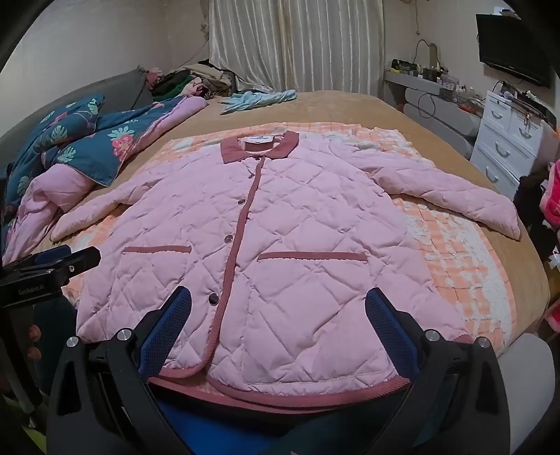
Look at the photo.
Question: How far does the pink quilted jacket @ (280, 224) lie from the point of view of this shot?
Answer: about 325 millimeters

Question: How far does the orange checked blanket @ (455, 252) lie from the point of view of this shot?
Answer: about 275 millimeters

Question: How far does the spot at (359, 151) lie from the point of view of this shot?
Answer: about 501 millimeters

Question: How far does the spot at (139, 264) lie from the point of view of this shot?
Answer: about 275 millimeters

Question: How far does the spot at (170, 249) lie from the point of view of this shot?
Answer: about 294 millimeters

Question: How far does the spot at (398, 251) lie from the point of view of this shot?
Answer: about 259 millimeters

